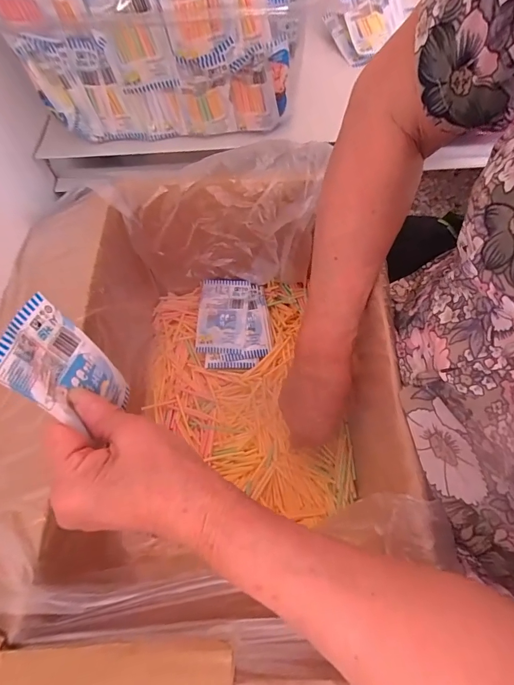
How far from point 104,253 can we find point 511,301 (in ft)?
1.08

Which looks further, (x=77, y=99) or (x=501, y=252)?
(x=77, y=99)

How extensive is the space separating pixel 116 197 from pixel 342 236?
242 millimetres

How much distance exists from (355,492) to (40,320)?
1.109 ft

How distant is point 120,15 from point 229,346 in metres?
0.34

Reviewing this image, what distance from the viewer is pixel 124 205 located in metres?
0.38

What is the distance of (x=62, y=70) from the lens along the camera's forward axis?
14.51 inches

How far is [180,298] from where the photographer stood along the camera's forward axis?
0.54 m

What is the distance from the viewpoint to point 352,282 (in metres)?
0.32

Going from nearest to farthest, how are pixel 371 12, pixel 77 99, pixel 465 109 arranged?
1. pixel 465 109
2. pixel 77 99
3. pixel 371 12

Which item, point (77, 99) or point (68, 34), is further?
point (77, 99)

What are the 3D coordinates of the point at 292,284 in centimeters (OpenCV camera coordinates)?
(4.9, -8.1, 50.9)

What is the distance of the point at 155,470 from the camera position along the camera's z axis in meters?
0.20

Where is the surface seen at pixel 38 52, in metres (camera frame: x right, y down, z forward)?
(-0.215, -0.286, 0.359)

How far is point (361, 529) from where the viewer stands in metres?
0.27

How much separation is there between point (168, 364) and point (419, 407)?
0.35m

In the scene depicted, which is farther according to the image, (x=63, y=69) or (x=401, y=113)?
(x=63, y=69)

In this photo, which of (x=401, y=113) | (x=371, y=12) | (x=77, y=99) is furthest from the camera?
(x=371, y=12)

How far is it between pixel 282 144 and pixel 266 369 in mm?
263

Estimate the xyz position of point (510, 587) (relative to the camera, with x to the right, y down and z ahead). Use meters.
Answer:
(0.159, 0.153, 0.228)

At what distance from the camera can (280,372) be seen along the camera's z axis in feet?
1.55

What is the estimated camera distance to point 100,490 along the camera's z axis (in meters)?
0.19

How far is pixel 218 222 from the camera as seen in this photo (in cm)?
42.4
